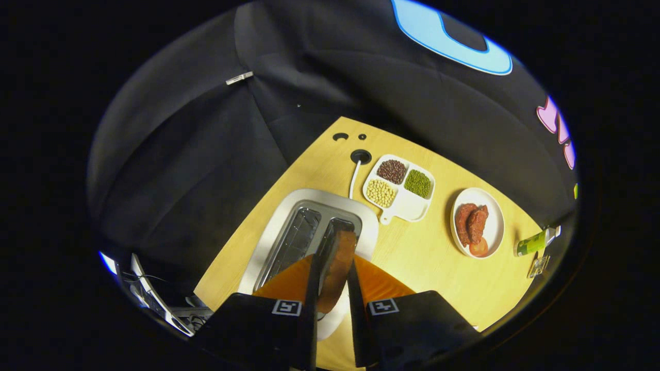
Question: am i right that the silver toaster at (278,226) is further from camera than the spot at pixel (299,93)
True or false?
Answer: False.

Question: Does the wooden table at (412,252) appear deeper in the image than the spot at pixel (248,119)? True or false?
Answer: False.

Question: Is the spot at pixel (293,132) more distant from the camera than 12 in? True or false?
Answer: True.

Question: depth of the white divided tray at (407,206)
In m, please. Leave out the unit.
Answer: 0.338

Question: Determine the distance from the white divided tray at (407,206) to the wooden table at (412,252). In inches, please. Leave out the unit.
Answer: 4.4

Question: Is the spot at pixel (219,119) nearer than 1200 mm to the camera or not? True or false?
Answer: True.

